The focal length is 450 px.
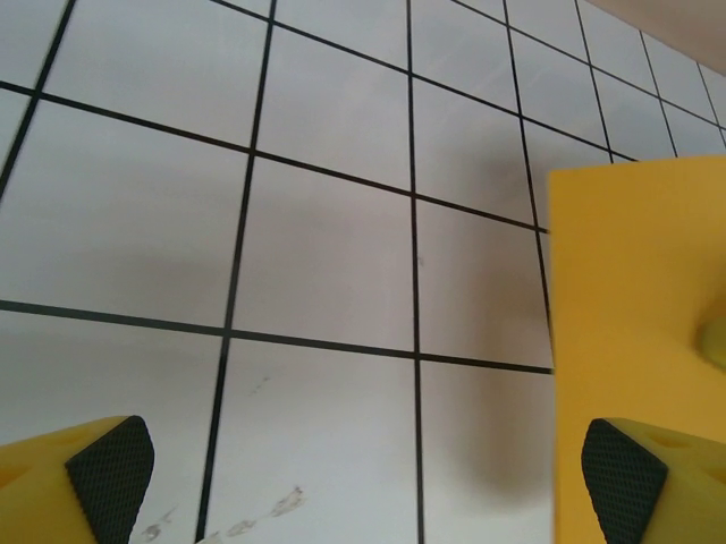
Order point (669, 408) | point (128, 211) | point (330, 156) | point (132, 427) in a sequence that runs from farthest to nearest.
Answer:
point (330, 156) > point (128, 211) > point (669, 408) > point (132, 427)

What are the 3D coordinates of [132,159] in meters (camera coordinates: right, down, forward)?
(-0.109, -0.055, 0.213)

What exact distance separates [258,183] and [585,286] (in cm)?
16.7

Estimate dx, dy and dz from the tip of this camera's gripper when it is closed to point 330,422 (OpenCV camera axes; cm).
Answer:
(-1.6, 3.5, 11.6)

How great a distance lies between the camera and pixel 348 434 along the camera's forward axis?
0.211 meters

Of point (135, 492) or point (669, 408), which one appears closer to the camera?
point (135, 492)

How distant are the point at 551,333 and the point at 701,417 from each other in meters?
0.121

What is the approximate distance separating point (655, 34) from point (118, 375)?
628 millimetres

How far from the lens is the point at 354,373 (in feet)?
0.731

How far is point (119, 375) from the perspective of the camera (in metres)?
0.181

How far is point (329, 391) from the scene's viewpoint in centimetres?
21.4

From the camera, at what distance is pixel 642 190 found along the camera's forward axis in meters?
0.202

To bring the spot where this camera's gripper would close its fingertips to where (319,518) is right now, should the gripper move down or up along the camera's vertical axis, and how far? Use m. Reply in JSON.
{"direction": "down", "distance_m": 0.072}

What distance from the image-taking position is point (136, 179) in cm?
21.1

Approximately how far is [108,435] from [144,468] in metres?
0.016

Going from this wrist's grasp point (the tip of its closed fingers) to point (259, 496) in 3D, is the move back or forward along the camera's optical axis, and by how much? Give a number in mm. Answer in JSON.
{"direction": "forward", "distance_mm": 93}

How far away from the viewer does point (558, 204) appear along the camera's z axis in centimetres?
21.5

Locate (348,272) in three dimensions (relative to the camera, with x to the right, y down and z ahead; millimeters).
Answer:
(-6, -1, 240)

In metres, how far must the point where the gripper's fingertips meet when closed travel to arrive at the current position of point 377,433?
0.131

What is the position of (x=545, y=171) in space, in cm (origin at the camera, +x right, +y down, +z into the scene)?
(14.0, -7.8, 34.0)

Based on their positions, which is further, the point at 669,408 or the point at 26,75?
the point at 26,75

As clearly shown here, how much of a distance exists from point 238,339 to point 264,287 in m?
0.029

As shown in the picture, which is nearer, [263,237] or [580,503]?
[580,503]

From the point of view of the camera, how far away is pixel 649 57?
0.485 metres

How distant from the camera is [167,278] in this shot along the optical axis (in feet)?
0.660

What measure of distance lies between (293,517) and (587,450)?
0.139 m

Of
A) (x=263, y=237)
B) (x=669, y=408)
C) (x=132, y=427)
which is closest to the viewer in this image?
(x=132, y=427)
